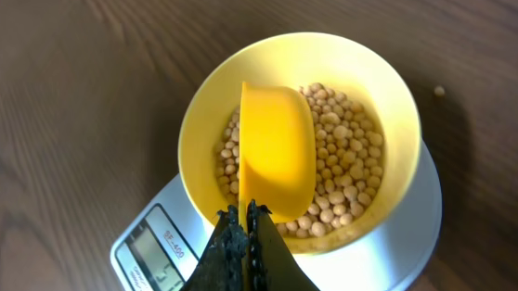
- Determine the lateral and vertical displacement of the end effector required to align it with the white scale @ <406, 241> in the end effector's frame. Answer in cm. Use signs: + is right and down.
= (8.8, 4.6)
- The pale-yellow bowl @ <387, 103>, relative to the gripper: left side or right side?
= right
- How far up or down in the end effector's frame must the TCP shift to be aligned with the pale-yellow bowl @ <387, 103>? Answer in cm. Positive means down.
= -2.1
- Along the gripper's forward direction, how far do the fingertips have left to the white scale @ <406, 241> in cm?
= 4.5
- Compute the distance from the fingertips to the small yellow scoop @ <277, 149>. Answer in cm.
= 3.6
